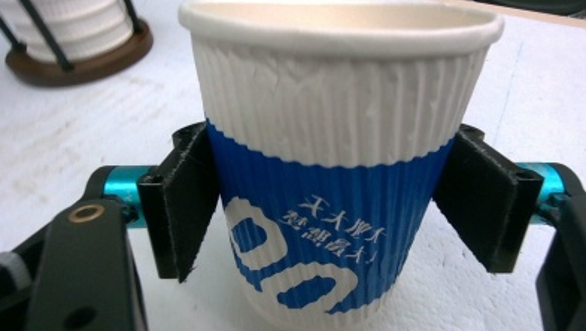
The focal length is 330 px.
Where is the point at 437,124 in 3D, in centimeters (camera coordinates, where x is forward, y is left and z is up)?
(6.3, -2.8, 0.8)

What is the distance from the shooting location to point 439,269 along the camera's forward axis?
13.1 centimetres

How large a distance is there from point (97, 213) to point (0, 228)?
0.137 meters

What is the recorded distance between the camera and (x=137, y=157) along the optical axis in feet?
0.600

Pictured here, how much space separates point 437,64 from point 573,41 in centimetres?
28.9

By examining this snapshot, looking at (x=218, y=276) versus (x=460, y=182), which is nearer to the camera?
(x=460, y=182)

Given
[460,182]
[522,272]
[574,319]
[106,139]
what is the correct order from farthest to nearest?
[106,139] > [522,272] > [460,182] > [574,319]

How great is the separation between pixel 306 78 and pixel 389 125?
17 mm

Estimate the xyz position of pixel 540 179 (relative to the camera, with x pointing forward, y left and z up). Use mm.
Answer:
(67, -52, -3)

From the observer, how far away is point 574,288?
60mm

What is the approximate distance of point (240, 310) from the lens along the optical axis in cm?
12.4

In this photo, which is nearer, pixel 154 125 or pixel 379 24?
pixel 379 24

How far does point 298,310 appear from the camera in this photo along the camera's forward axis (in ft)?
0.300

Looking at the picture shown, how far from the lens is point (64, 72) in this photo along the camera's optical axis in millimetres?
230

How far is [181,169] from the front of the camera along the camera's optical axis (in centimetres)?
7.6

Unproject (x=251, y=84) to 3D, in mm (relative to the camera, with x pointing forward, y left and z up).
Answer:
(57, 7, 14)

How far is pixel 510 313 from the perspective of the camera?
0.118 metres

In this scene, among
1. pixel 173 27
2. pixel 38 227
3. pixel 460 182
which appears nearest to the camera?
pixel 460 182

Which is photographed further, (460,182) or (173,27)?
(173,27)

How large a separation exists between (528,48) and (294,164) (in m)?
0.272

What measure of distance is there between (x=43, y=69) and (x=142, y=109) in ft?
0.294

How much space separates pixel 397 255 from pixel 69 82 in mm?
254

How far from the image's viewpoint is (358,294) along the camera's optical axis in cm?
8.6
